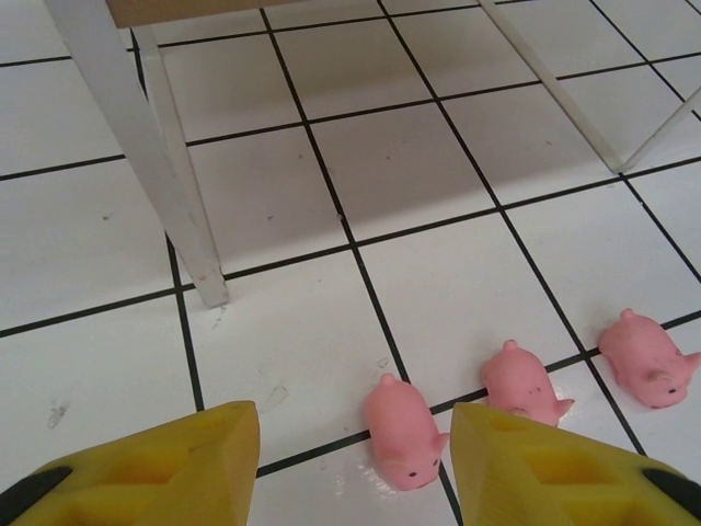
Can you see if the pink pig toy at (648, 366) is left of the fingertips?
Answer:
No
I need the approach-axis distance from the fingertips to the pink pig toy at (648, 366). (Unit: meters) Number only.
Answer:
0.098
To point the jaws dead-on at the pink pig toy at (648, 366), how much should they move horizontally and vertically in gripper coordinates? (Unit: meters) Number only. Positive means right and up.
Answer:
0.145, -0.065
